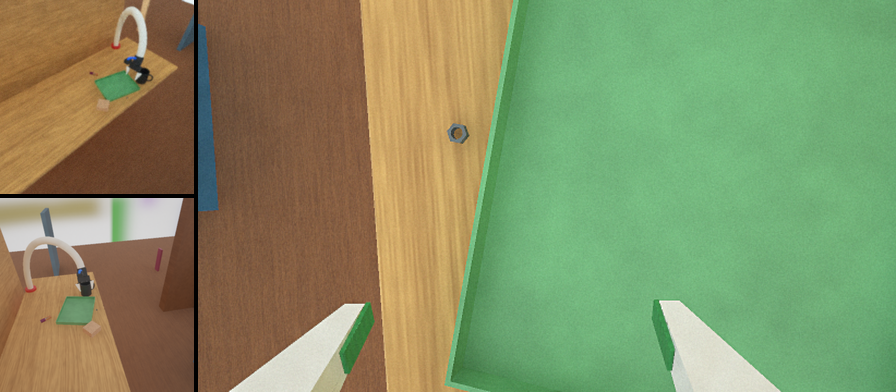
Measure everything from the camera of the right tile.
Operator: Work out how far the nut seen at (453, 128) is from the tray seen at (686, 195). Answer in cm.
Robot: 12.5 centimeters.
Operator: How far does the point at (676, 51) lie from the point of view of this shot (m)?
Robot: 0.236 meters.
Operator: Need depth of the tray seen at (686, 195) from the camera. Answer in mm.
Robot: 237 millimeters.
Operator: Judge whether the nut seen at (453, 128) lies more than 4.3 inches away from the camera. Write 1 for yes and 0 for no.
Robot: 1
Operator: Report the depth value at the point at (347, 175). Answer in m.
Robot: 1.276 meters.
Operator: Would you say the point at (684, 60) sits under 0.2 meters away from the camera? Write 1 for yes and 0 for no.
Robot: 0
